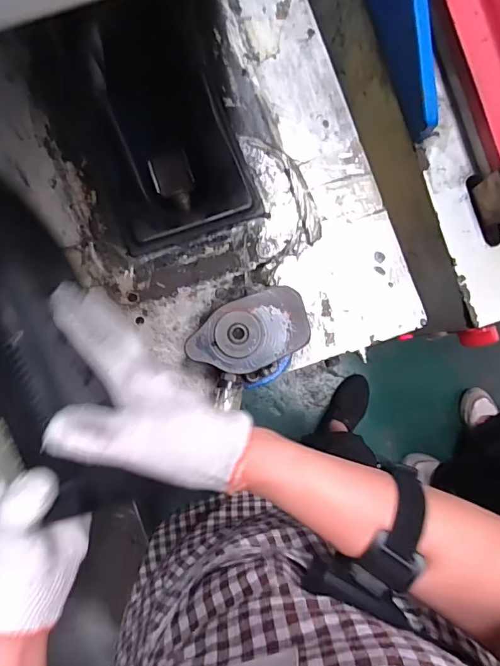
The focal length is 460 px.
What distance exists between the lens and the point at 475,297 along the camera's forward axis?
496 millimetres

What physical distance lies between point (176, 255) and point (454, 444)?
3.868 feet

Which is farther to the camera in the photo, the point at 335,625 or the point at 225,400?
the point at 225,400

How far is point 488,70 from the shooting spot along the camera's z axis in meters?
0.463

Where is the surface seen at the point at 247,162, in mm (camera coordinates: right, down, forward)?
(-3, -184, 491)

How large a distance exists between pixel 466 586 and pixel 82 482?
25.8 cm

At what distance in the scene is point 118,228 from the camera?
0.478 m

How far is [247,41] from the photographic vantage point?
1.644 feet

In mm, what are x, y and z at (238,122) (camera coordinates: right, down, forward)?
(-12, -230, 496)

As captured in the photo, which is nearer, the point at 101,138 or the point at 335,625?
the point at 335,625

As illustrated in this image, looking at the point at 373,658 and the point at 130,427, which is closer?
the point at 373,658

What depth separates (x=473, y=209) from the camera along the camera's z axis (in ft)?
1.636

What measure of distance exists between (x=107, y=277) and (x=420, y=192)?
35.9cm

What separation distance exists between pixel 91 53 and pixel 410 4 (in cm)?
31.7

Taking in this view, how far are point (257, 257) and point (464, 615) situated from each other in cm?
35.0

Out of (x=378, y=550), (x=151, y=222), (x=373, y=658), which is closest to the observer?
(x=373, y=658)

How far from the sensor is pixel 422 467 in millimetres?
1288

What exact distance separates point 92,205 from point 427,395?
116.0 cm

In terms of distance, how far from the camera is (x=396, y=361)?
4.378 feet

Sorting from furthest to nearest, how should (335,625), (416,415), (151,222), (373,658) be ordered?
(416,415) > (151,222) > (335,625) > (373,658)

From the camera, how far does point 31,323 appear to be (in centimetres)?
29.2

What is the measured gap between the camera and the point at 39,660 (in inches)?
13.14

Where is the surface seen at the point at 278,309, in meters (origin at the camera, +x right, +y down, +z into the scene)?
(0.026, -0.021, 0.413)
